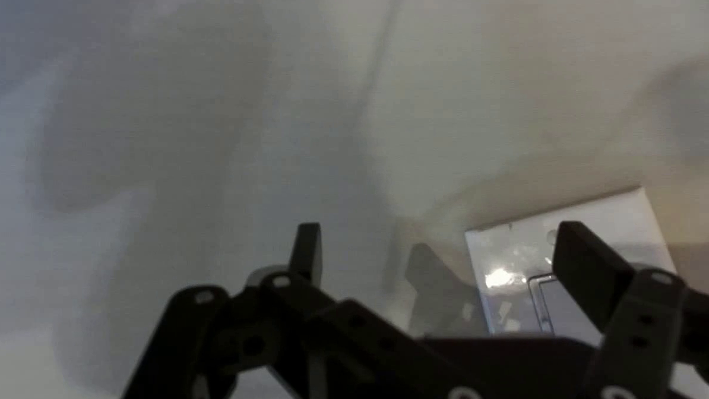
<question>For this image, determine the depth of the tilted plate near (505, 249). In cm, please. A rough figure will do.</question>
<answer>20 cm</answer>
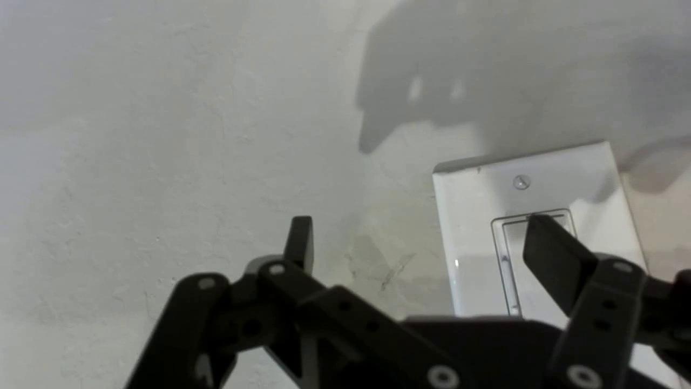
<question>For this image, determine the depth of pixel (452, 236). In cm, please. A rough figure will do.</question>
<answer>19 cm</answer>
